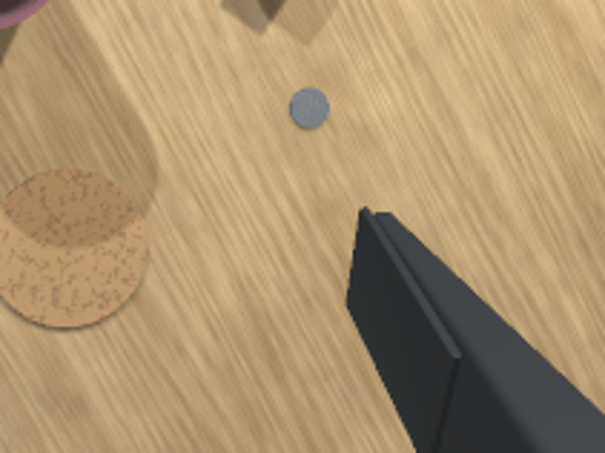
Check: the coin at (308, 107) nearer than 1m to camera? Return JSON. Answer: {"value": true}
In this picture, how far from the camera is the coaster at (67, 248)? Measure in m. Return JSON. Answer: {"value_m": 0.468}
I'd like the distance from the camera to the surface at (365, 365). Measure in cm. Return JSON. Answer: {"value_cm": 54.9}
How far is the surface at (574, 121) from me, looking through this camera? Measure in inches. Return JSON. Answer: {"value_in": 22.2}
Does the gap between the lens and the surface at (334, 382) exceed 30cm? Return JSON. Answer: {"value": true}
